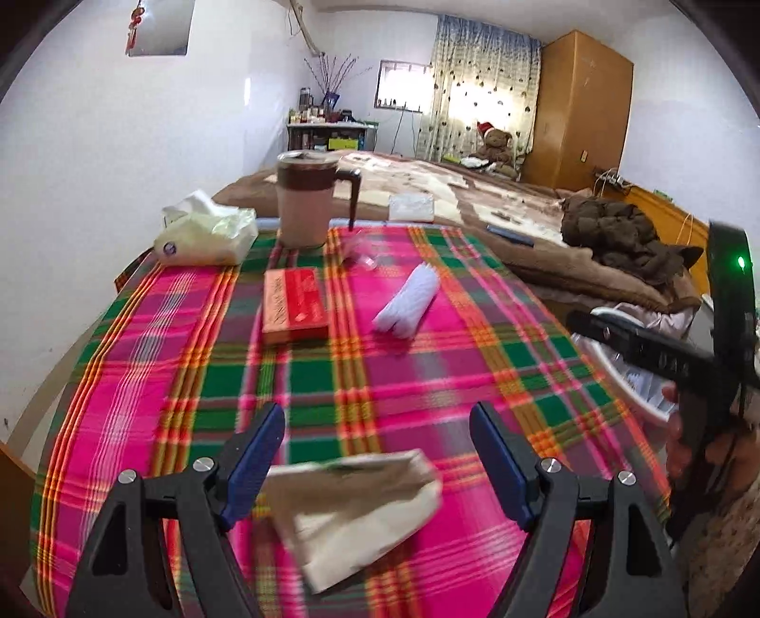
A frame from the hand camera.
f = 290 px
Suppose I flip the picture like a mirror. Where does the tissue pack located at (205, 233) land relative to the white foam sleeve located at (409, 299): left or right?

right

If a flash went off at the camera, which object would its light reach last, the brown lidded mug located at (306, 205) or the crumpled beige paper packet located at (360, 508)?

the brown lidded mug

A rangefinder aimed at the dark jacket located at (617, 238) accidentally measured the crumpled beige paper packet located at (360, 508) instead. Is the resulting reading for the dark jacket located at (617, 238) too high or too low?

too low

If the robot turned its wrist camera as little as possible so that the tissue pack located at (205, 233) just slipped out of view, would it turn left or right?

right

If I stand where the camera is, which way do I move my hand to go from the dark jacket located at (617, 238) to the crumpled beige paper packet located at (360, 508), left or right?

left

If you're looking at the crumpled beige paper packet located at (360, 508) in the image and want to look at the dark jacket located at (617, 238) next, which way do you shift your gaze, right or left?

right

